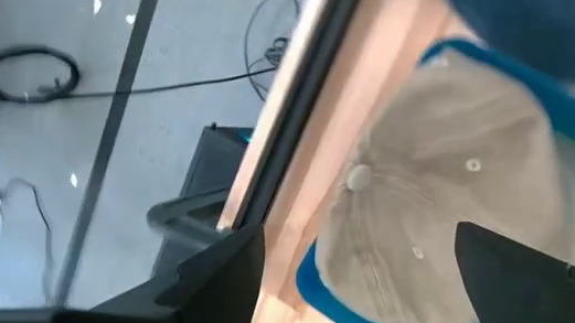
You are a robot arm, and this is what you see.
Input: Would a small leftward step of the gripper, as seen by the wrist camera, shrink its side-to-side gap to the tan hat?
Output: no
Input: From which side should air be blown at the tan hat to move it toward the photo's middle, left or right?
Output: right
